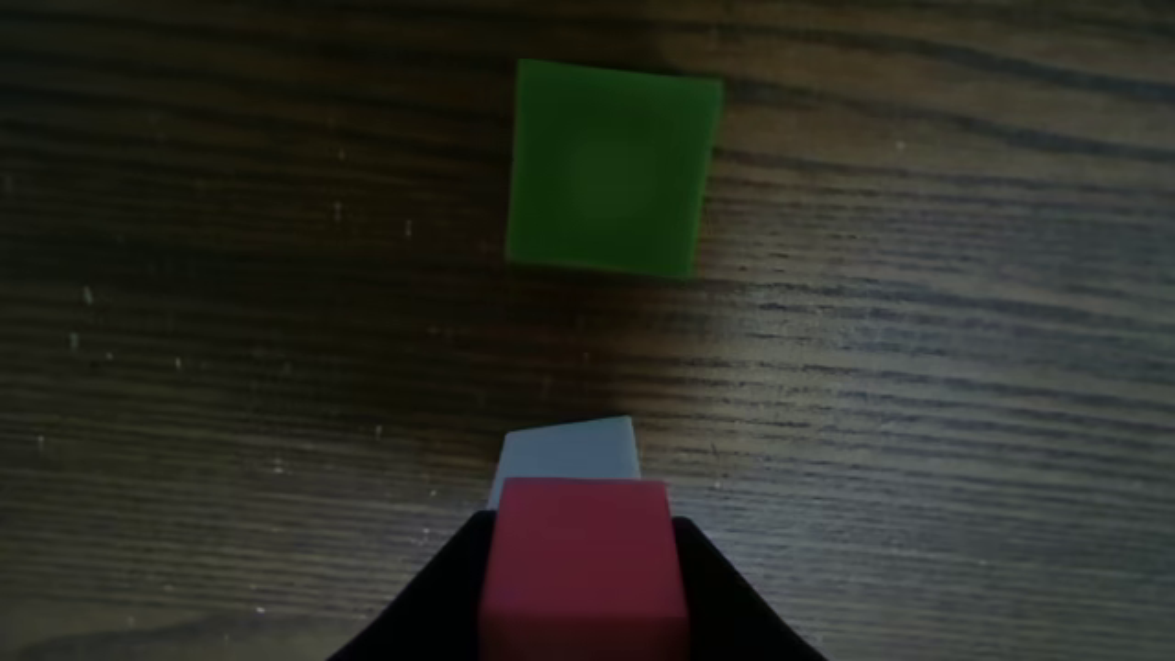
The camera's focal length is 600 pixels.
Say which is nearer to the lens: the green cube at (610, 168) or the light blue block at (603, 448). green cube
